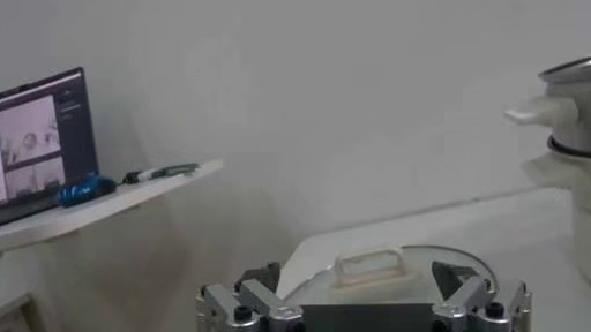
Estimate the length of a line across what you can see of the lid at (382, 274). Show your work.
Physical span ≈ 25.9 cm
Opposite edges: (312, 276), (491, 273)
Apparent span = √((491 - 312)² + (276 - 273)²) = 179 px
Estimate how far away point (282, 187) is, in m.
0.80
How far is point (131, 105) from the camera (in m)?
0.82
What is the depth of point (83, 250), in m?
0.94
